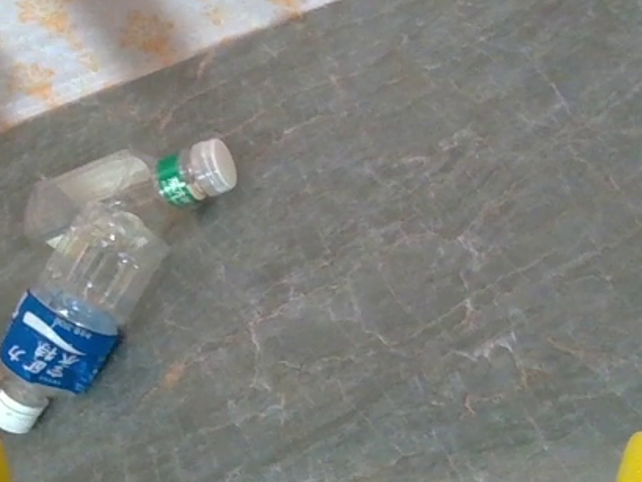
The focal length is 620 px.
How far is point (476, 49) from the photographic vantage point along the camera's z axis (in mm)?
467

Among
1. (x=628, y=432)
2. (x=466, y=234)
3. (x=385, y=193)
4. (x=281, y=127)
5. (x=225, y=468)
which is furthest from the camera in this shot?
(x=281, y=127)

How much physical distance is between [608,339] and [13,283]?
0.457m

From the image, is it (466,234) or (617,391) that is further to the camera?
(466,234)

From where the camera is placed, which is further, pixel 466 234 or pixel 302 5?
pixel 302 5

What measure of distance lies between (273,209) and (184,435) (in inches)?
6.67

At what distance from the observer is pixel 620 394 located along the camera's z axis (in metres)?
0.301

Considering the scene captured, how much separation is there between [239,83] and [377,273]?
0.842ft

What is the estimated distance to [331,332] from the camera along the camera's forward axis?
0.379m

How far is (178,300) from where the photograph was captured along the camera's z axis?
1.441 ft

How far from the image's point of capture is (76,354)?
396 mm

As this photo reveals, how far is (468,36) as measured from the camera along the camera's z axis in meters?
0.478

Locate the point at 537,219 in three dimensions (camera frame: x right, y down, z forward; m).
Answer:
(0.130, -0.013, 0.370)

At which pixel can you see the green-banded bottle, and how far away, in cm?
(140,184), 45.6 cm

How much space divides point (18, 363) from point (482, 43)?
1.312 ft

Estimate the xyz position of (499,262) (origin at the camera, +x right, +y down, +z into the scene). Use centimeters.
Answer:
(10.5, 1.3, 36.3)

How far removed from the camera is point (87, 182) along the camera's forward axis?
0.462 metres

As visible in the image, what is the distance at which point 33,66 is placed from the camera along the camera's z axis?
0.620 meters

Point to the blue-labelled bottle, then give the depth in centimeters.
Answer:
(77,306), 39.6 centimeters
